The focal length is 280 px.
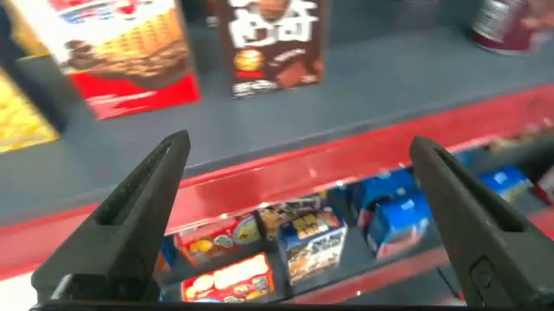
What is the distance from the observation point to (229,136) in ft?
0.793

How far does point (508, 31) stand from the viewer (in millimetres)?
298

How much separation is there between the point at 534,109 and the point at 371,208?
34.3cm

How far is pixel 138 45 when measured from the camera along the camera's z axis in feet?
0.731

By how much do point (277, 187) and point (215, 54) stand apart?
191mm

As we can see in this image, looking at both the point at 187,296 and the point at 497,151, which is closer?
the point at 187,296

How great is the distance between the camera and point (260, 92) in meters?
0.275

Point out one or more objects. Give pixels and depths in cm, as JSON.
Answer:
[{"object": "brown box", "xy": [273, 43], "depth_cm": 24.2}]

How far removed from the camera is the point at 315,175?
0.242m

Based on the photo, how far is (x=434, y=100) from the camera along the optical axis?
0.861 feet

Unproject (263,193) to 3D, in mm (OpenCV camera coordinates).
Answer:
(-12, 29, 235)

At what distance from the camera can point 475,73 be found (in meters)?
0.290

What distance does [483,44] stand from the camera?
1.047 feet

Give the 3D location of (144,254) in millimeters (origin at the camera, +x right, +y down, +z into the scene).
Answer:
(-40, 29, 85)

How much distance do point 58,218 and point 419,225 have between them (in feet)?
1.832

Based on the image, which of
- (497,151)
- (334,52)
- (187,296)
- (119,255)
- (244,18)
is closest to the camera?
(119,255)

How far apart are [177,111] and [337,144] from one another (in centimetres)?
15.1

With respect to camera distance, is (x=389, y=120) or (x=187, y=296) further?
(x=187, y=296)
